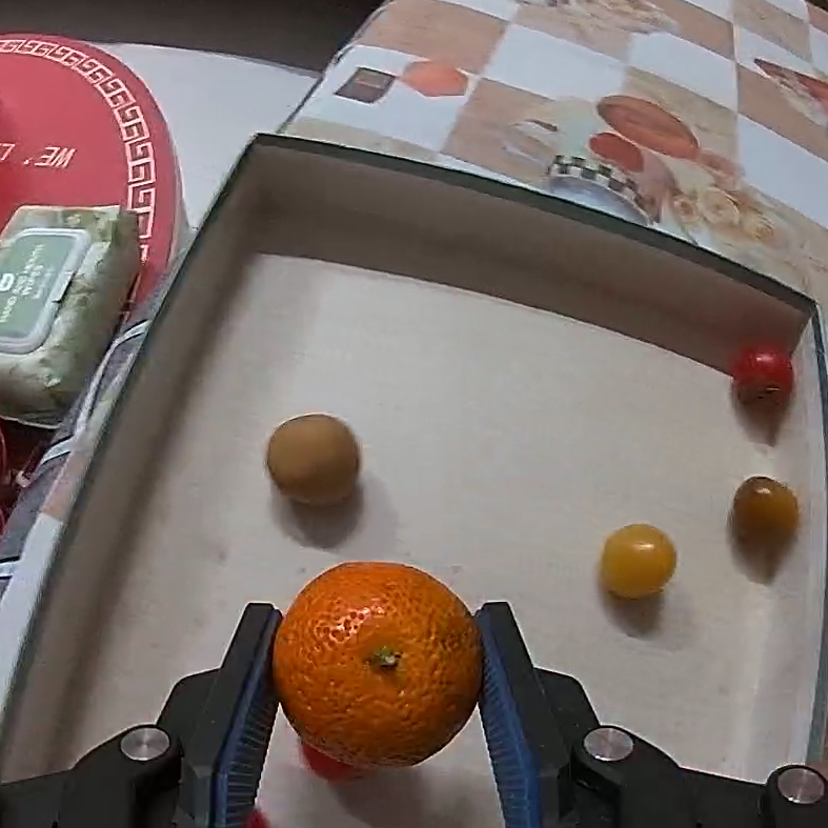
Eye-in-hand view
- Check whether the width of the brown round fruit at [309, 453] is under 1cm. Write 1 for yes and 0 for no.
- 0
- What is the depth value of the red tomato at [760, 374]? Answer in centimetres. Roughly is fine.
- roughly 20cm
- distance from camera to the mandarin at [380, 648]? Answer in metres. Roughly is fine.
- roughly 0.10m
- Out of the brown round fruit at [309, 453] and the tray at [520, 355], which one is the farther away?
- the tray
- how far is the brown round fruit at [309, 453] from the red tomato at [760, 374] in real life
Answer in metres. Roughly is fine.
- roughly 0.16m
